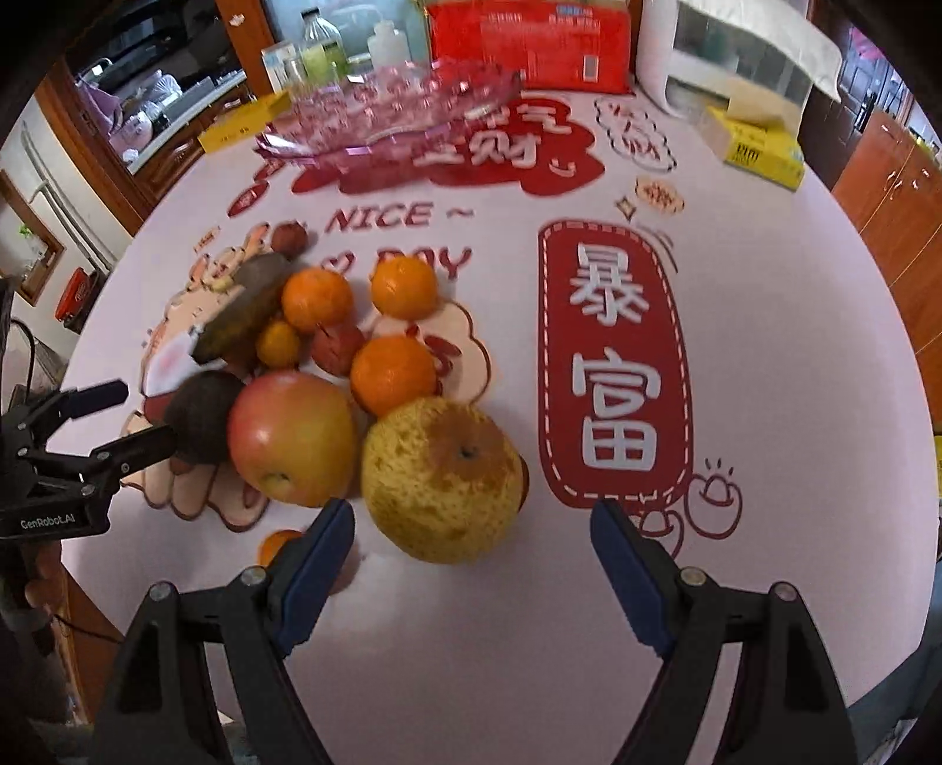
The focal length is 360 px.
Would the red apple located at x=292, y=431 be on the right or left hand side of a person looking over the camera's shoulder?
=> left
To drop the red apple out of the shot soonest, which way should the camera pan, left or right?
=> right
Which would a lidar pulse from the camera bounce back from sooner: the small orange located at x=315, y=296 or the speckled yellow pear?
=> the speckled yellow pear
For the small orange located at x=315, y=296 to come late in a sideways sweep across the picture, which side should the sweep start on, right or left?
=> right
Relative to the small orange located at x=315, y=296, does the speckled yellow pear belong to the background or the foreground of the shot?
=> the foreground
